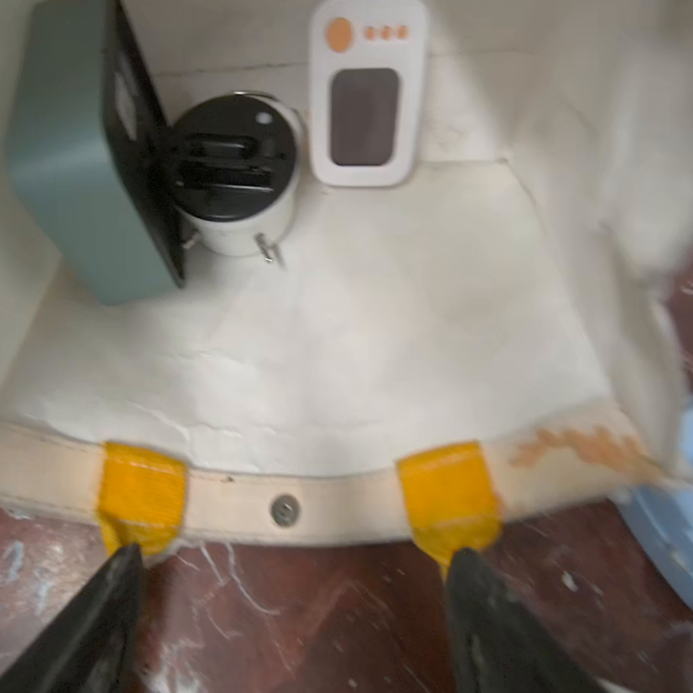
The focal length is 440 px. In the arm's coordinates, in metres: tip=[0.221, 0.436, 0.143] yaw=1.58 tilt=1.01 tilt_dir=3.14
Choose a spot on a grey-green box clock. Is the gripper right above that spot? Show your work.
Grey-green box clock: pixel (67, 154)
Going straight down, the gripper lands at: (290, 583)
Error right in the picture ≈ -0.087 m
Error up in the picture ≈ 0.130 m
Picture right, in the arm's axes = (cos(yaw), sin(yaw)) = (cos(1.58), sin(1.58)) = (-0.009, 1.000)
Picture up, in the arm's axes = (-sin(yaw), cos(yaw)) = (-1.000, -0.009)
Move = error right × picture right + error up × picture up = -0.087 × (-0.009, 1.000) + 0.130 × (-1.000, -0.009) = (-0.129, -0.088) m
New position = tip + move = (0.221, 0.436) + (-0.129, -0.088) = (0.092, 0.348) m
Length of the move = √((-0.129)² + (-0.088)²) = 0.156 m
Lined up (within 0.02 m)? 0.156 ≥ 0.02, so no
